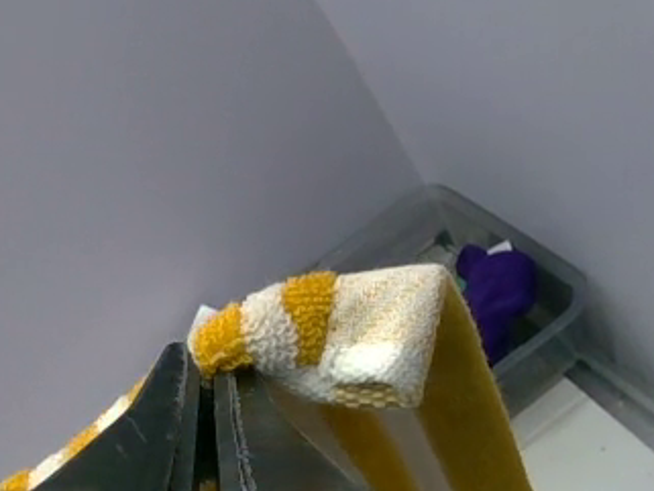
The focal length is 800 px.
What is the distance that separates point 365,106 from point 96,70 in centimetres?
30.8

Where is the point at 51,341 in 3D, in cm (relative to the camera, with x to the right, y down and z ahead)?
(-31.5, 11.0, 88.5)

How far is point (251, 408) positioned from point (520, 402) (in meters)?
0.702

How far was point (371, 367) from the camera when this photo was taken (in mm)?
129

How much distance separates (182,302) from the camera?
933 mm

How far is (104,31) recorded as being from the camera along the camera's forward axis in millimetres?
791

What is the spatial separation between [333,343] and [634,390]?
2.249 ft

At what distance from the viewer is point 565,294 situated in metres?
0.750

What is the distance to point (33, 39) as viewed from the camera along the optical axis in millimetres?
766

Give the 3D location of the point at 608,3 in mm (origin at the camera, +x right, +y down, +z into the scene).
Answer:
(152, -133, 466)

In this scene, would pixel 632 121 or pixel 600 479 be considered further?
pixel 600 479

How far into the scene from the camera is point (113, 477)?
8.1 cm

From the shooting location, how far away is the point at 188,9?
2.680ft

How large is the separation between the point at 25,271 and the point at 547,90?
1.845 ft

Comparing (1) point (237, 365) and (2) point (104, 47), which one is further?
(2) point (104, 47)

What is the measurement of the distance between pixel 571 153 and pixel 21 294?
578 mm

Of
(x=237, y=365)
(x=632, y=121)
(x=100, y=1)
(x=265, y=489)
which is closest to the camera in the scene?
(x=265, y=489)

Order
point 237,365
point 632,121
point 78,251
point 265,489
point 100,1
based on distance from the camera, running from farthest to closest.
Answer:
point 78,251 → point 100,1 → point 632,121 → point 237,365 → point 265,489

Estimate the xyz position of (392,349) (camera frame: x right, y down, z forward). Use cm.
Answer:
(1.0, 1.7, 13.1)

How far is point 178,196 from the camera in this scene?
0.884m

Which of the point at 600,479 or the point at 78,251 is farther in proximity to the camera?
the point at 78,251

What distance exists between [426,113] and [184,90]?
0.252 m

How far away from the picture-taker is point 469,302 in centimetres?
77.9
